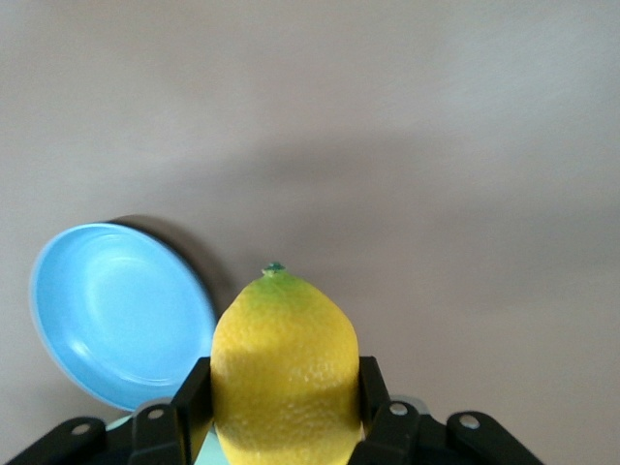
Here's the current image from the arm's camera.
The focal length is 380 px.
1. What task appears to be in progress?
Picking up or moving a lemon.
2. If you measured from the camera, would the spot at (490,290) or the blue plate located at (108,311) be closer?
the spot at (490,290)
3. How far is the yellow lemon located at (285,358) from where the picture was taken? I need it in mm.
120 mm
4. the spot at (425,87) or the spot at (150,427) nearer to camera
the spot at (150,427)
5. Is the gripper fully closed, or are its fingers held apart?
The gripper is partly open, with its fingers held apart around an object.
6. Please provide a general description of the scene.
A black gripper at the bottom of the view has a yellow lemon with a greenish tip between its fingers. A round, shallow blue dish lies to the left on a plain greyish-beige surface. Soft shadows fall across the surface, and part of a pale green object is visible beneath the gripper.
